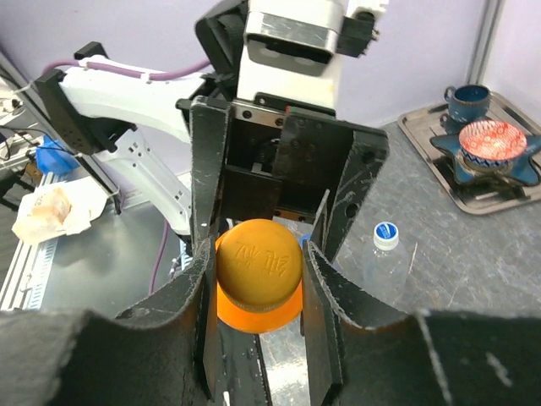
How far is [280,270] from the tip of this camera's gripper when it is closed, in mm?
13

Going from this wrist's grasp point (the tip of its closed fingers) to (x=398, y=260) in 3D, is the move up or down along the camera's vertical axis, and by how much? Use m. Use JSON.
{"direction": "down", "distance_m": 0.056}

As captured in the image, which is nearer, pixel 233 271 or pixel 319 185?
pixel 233 271

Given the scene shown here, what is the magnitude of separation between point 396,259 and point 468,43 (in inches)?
27.40

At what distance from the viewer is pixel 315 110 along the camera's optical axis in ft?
0.635

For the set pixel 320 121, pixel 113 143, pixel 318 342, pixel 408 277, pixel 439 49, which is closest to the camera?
pixel 318 342

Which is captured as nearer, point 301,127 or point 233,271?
point 233,271

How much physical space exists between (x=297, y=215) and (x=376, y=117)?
775 millimetres

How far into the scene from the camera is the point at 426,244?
0.621 metres

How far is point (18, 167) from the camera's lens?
1.188 meters

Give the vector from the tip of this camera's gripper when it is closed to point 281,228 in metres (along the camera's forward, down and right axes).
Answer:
(0.000, -0.009, 0.007)

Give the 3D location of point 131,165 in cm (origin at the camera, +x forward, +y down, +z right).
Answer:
(49.4, -5.7, -20.6)

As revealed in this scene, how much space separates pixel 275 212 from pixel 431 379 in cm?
20.7

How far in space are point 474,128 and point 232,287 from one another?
0.738 meters

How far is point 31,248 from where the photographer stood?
86.3 cm

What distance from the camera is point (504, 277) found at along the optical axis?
1.802ft

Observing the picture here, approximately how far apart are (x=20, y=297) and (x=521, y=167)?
3.671 feet

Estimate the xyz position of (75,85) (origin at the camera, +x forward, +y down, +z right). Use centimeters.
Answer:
(37.5, -13.6, -22.2)

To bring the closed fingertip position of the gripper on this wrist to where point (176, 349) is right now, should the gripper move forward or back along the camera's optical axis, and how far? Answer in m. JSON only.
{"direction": "back", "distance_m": 0.090}

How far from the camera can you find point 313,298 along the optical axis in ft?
0.322

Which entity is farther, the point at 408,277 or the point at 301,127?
the point at 408,277

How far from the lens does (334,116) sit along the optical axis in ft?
0.640

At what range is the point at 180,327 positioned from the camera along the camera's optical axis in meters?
0.065

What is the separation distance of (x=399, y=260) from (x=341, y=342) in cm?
41.0

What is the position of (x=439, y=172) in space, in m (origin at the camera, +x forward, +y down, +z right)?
(0.713, -0.066, 0.371)

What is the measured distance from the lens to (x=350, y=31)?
0.153 metres

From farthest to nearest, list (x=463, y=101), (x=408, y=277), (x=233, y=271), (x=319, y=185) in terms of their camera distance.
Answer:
(x=463, y=101), (x=408, y=277), (x=319, y=185), (x=233, y=271)
